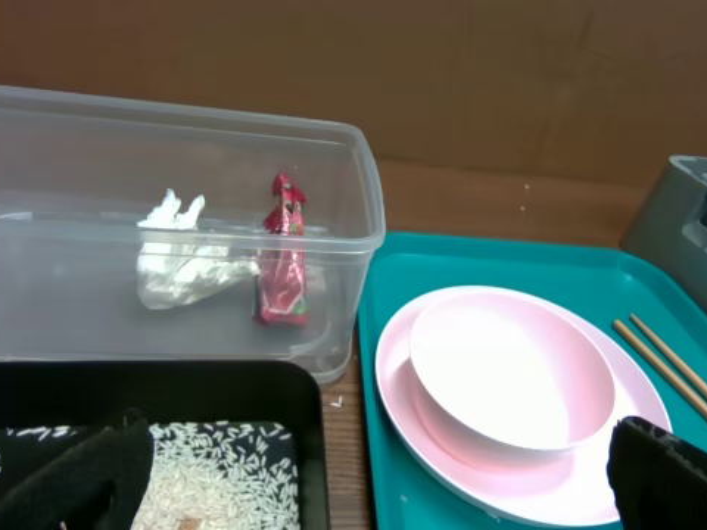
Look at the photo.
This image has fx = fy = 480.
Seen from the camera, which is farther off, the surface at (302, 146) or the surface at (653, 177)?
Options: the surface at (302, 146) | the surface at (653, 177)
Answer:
the surface at (653, 177)
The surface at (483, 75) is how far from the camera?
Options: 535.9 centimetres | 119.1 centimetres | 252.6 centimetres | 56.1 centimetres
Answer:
56.1 centimetres
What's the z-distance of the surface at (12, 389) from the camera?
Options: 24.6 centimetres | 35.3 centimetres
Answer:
24.6 centimetres
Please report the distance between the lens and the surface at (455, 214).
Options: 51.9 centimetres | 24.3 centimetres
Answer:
51.9 centimetres
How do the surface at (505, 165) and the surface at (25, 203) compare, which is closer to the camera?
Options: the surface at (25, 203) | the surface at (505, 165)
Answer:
the surface at (25, 203)
